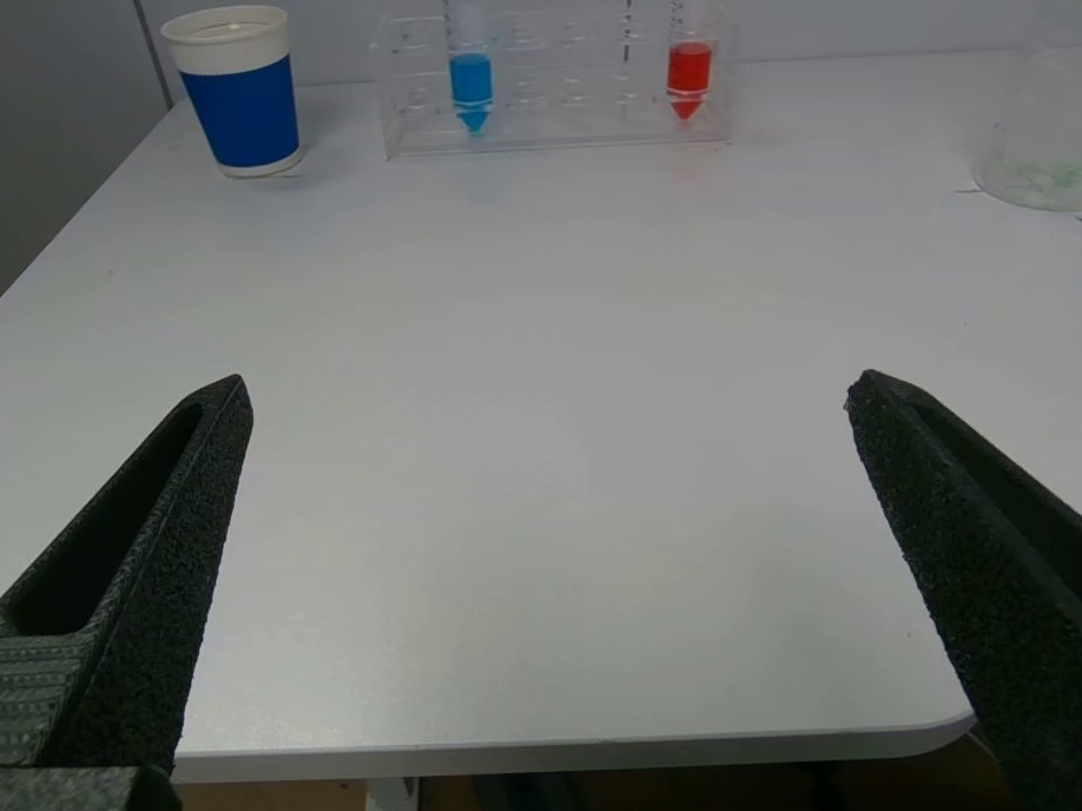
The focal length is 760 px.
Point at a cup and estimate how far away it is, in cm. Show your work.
Pixel: (231, 54)
Endpoints: (190, 97), (293, 86)
Apparent size = √((293 − 190)² + (97 − 86)²) = 104 px
Actual size ≈ 6.5 cm
Depth = focal length × actual size / apparent size = 760 × 6.5 / 104 = 47.5 cm
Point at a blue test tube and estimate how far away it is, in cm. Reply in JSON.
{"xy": [462, 63], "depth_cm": 51.3}
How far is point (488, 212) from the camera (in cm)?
46.1
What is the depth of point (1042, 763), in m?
0.076
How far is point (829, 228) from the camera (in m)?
0.423
